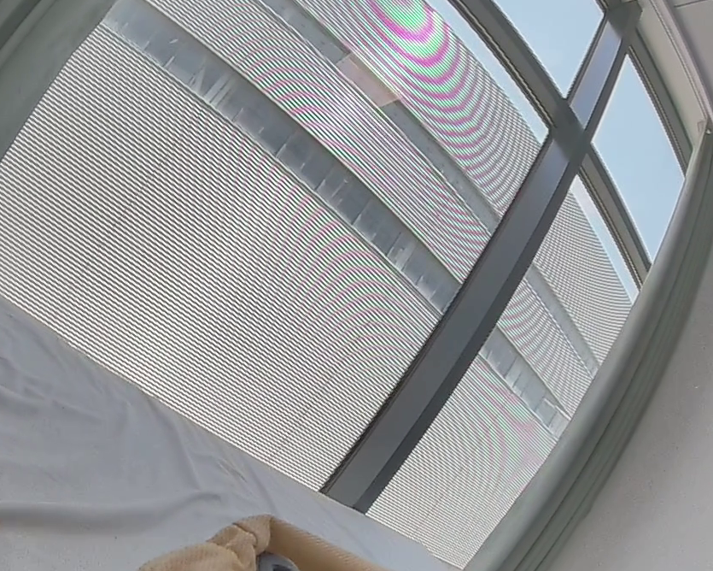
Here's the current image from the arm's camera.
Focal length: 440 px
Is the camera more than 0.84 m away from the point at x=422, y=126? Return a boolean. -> True
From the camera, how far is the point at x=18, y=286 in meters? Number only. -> 0.85
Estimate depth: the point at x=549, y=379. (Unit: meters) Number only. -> 1.79
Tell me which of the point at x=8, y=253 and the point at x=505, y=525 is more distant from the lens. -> point at x=505, y=525
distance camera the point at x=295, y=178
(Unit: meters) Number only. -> 1.24
